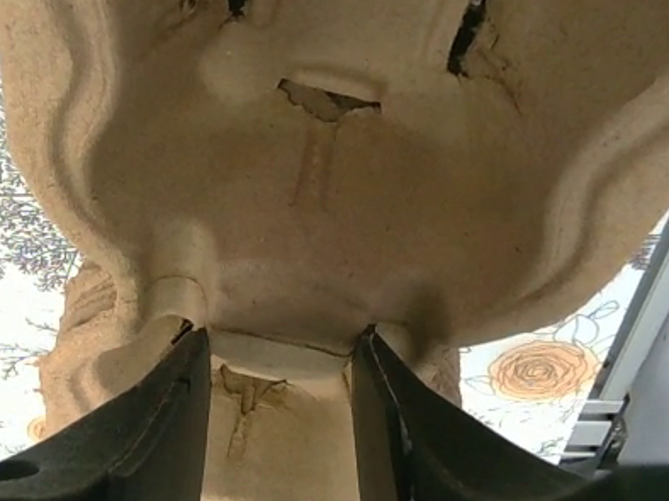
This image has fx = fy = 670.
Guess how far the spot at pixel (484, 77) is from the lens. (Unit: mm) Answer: ~131 mm.
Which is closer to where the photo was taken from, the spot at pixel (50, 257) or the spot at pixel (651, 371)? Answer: The spot at pixel (50, 257).
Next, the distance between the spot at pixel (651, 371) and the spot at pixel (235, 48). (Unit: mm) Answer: ~247 mm.
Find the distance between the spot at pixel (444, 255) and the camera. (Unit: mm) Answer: ~138 mm.
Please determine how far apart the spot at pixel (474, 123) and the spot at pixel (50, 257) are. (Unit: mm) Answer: ~157 mm.
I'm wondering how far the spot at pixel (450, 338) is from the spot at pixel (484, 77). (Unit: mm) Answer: ~52 mm.
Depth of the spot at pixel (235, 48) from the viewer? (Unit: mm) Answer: ~133 mm.
